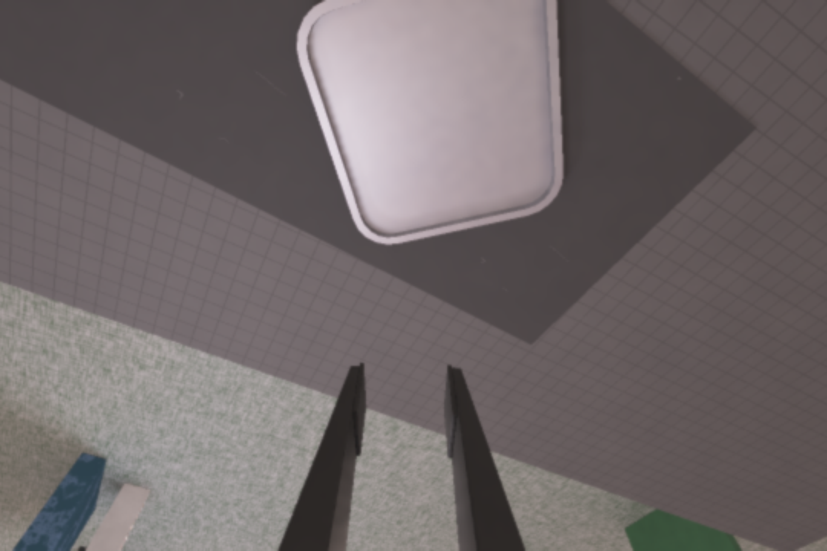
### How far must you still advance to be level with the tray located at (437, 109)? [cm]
around 24.5 centimeters

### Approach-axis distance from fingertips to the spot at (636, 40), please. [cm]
around 24.8 centimeters

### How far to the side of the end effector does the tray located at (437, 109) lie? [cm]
2.0 centimeters right

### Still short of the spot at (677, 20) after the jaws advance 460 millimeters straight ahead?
nope

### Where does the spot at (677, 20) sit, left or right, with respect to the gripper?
right

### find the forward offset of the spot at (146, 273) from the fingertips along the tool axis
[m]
around 0.250 meters

